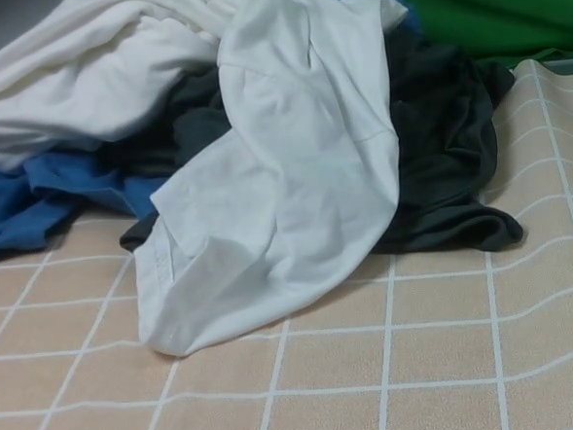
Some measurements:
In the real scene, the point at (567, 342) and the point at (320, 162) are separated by 0.158 metres, point to point.
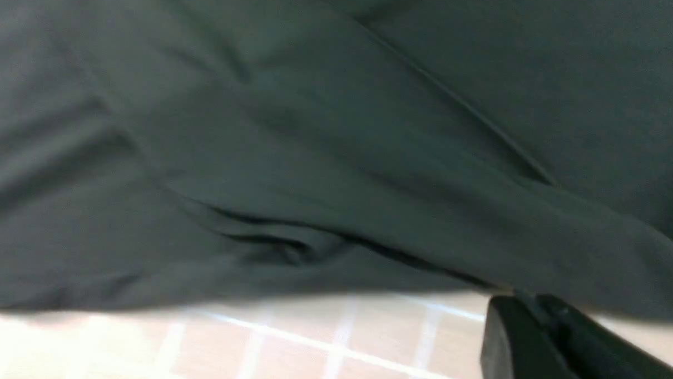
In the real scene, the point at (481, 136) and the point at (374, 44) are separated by 0.098 metres, point to point.
